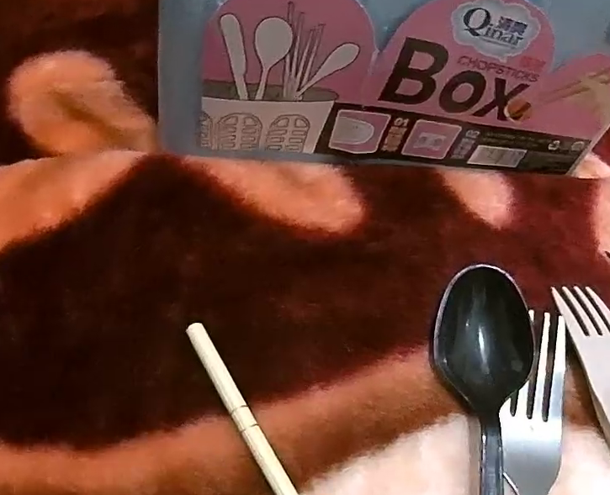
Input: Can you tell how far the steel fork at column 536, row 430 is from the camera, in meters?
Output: Approximately 0.13 m.
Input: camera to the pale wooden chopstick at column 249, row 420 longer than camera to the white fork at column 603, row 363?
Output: no
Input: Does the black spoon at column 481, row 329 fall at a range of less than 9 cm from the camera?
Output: no
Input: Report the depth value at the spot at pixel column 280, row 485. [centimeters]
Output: Depth: 11 cm.
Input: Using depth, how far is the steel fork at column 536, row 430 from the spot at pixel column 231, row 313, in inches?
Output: About 4 in, straight-line.
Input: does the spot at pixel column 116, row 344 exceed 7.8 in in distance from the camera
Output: no
